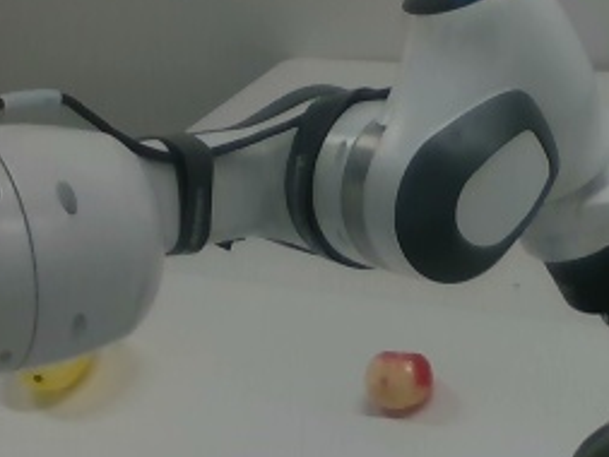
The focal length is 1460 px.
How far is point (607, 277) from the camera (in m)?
0.894
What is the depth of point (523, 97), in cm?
79.2
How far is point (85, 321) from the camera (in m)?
0.635
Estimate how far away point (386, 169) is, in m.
0.767
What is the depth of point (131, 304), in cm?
65.1
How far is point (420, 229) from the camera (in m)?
0.767
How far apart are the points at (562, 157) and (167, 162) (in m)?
0.220
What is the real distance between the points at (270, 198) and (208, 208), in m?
0.045
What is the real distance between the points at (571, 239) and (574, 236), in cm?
0.3
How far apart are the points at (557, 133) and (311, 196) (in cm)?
14.2
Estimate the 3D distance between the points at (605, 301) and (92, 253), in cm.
37.6
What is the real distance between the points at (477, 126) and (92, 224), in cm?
23.2
